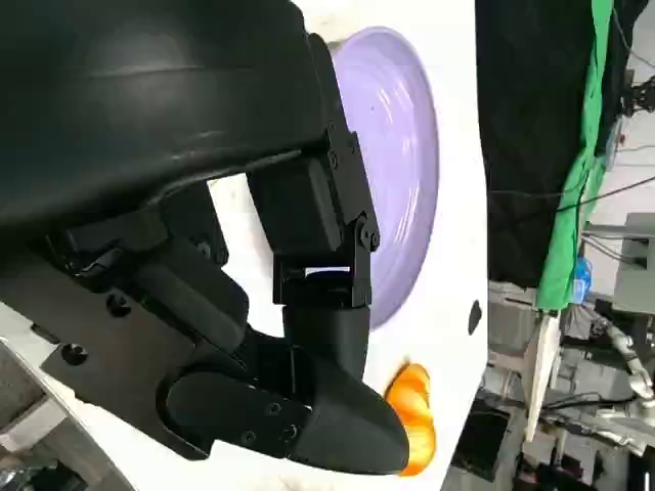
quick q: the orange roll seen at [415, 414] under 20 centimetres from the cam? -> no
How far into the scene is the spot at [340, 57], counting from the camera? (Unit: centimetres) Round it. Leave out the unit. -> 24
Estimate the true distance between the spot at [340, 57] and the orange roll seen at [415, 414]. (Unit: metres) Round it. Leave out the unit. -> 0.34
